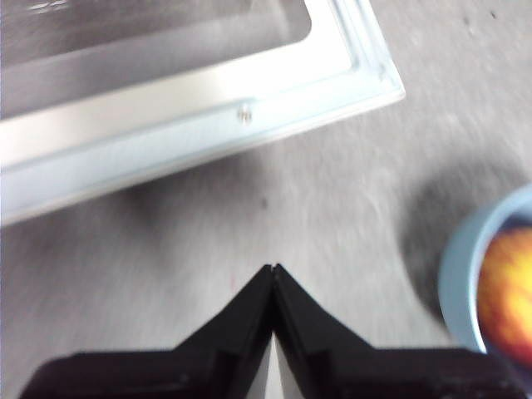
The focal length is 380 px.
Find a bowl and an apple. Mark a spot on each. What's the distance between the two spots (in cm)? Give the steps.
Bowl: at (462, 258), depth ≈ 19.8 cm
Apple: at (504, 280), depth ≈ 19.6 cm
Offset across the image ≈ 2.4 cm
Depth offset = 19.8 − 19.6 = 0.2 cm
Total distance = √(offset across the image² + depth offset²) = √(2.4² + 0.2²) = 2.4 cm
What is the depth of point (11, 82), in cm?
19.9
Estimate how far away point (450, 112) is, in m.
0.258
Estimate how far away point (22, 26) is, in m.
0.203
